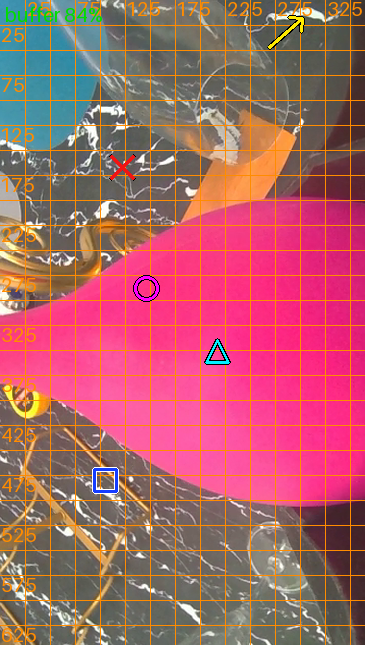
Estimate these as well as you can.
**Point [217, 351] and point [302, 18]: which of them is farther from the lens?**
Point [302, 18]

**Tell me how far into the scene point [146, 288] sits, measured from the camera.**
7.8 cm

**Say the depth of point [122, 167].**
45.4 cm

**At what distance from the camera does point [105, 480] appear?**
50.9 cm

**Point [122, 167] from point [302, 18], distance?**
20.4 cm

